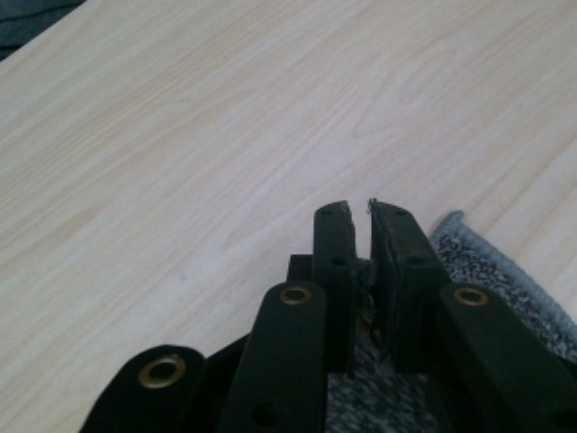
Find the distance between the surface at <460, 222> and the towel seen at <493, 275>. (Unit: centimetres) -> about 2.4 centimetres
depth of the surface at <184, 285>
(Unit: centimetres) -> about 16.7 centimetres
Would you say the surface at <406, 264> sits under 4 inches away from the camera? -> yes
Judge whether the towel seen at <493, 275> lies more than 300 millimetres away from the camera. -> no
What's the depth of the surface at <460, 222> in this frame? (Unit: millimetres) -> about 148 millimetres
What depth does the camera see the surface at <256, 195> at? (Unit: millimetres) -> about 173 millimetres
